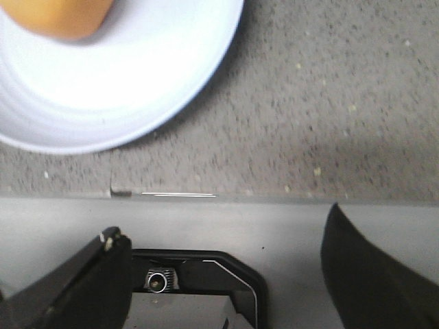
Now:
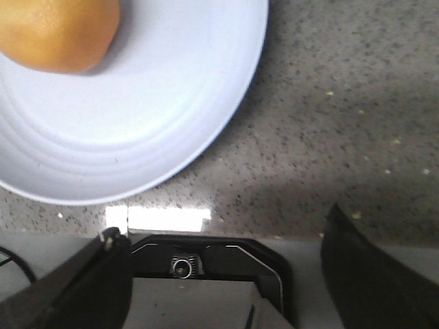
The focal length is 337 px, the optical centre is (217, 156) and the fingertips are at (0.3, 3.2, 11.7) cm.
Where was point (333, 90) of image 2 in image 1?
[301, 64]
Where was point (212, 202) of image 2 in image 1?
[191, 161]
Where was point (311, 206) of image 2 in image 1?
[278, 164]
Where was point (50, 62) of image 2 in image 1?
[49, 22]
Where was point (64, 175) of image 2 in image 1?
[52, 133]
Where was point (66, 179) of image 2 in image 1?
[54, 135]
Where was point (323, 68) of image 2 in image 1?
[293, 45]
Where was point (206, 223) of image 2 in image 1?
[185, 180]
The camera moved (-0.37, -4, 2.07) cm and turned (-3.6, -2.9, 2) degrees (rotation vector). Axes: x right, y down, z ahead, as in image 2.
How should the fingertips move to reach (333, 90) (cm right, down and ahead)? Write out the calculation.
Match in image 1: (301, 64)
Lens distortion: small
Corrected for the turn = (301, 64) rotated by (3.6, 2.9, -2) degrees = (317, 36)
Parallax in y = 36 − 90 = -54 px
Pixels from centre = 36 − 156 = -120 px
Depth = (focal length × move down − pixels from centre × move ahead) / parallax = (337 × (-4) − (-120) × 2.07) / (-54) = (-1348 − (-248.4)) / (-54) = -1099.6 / (-54) = 20.4 cm
Right of the camera = (x − centre x) × depth / focal length = (333 − 217) × 20.4 / 337 = 7.0 cm
Down from the camera = (y − centre y) × depth / focal length = (90 − 156) × 20.4 / 337 = -4.0 cm
Offset = (right, down, depth) − fingertips = (7.0, -4.0, 20.4) − (0.3, 3.2, 11.7) = (6.7, -7.2, 8.7) cm
Between the fingers? no
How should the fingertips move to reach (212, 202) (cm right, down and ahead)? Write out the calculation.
Match in image 1: (191, 161)
Lens distortion: small
Corrected for the turn = (191, 161) rotated by (3.6, 2.9, -2) degrees = (208, 140)
Parallax in y = 140 − 202 = -62 px
Pixels from centre = 140 − 156 = -16 px
Depth = (focal length × move down − pixels from centre × move ahead) / parallax = (337 × (-4) − (-16) × 2.07) / (-62) = (-1348 − (-33.12)) / (-62) = -1314.88 / (-62) = 21.2 cm
Right of the camera = (x − centre x) × depth / focal length = (212 − 217) × 21.2 / 337 = -0.3 cm
Down from the camera = (y − centre y) × depth / focal length = (202 − 156) × 21.2 / 337 = 2.9 cm
Offset = (right, down, depth) − fingertips = (-0.3, 2.9, 21.2) − (0.3, 3.2, 11.7) = (-0.6, -0.3, 9.5) cm
Between the fingers? no
